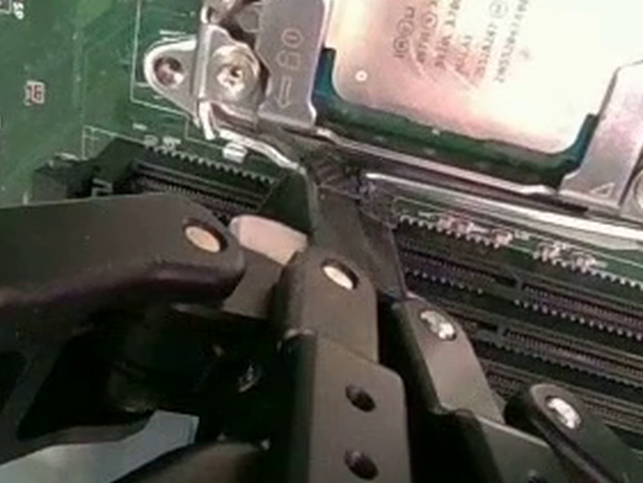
[request] Please give distance of point <14, 392> from point <346, 179>. In cm, please. Digits only.
[reply] 7.7
[request] Please give distance of point <179, 69> from point <342, 230>. In cm, please. Digits only.
[reply] 4.4
[request] Please give distance of point <339, 81> from point <598, 207>. In cm, please. Digits only.
[reply] 4.5
